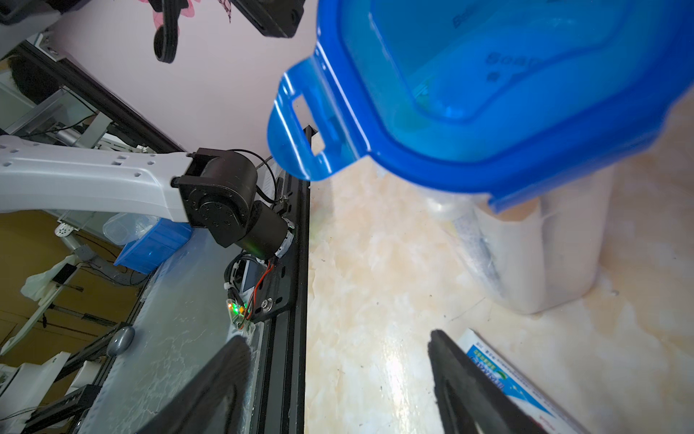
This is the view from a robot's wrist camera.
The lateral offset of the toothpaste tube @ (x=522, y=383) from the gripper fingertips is 4 inches to the right.
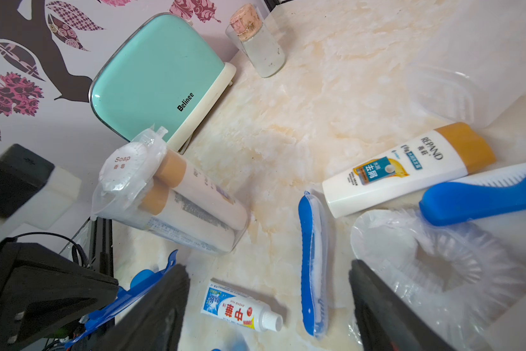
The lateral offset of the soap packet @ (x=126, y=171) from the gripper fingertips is 4 inches to the left.
